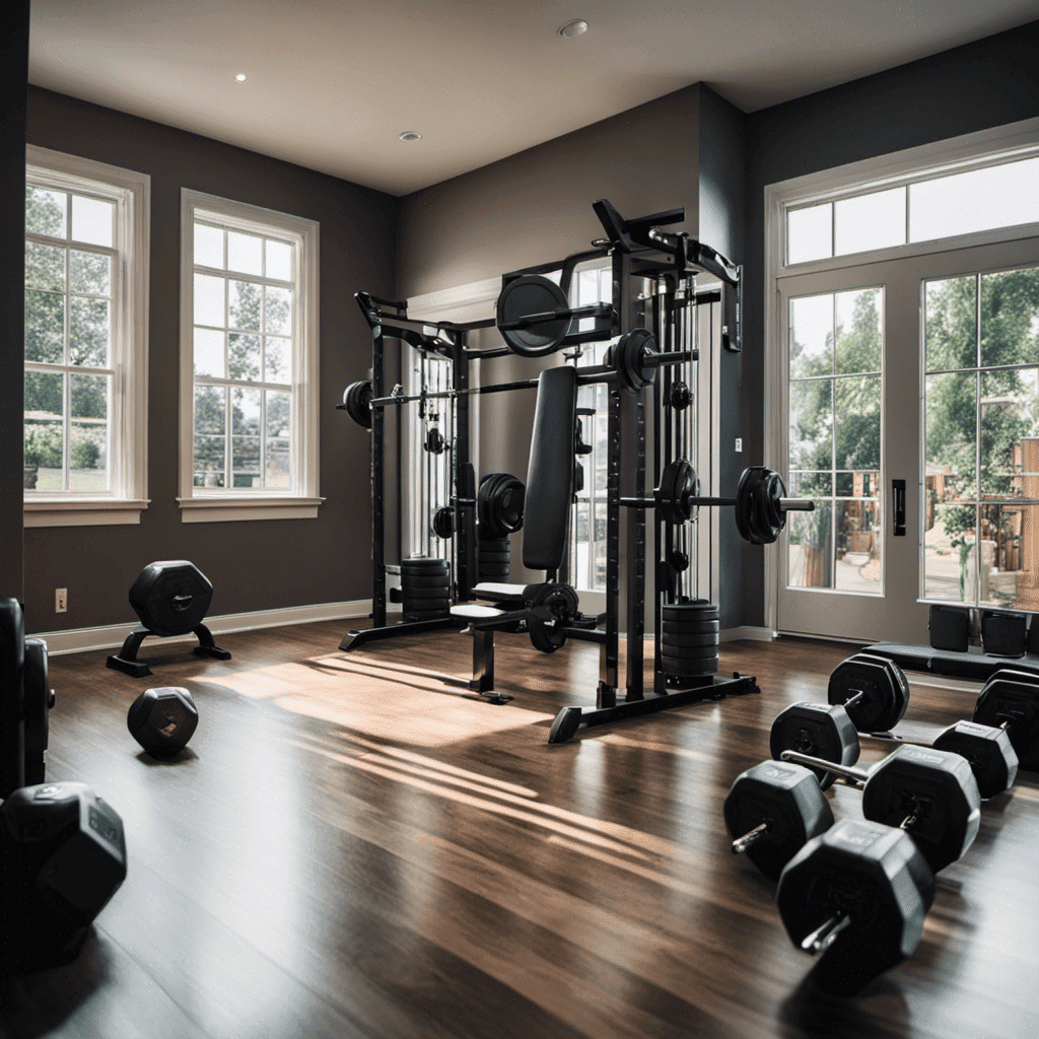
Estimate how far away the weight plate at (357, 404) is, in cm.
519.9
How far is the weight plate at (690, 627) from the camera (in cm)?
374.0
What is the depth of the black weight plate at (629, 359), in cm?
315.6
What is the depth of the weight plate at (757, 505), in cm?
330.9
